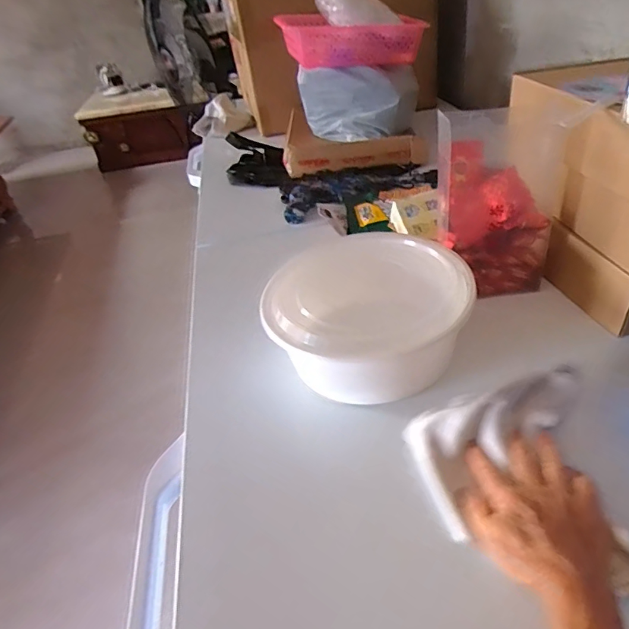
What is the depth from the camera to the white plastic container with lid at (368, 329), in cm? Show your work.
Opposite edges: (258, 299), (477, 298)
Actual size across the line of sight ≈ 25.1 cm
Size in the image = √((477 − 258)² + (299 − 298)²) = 219 px
Focal length ≈ 480 px
Distance from the camera = focal length × actual size ÷ size in the image = 480 × 25.1 ÷ 219 = 55.0 cm
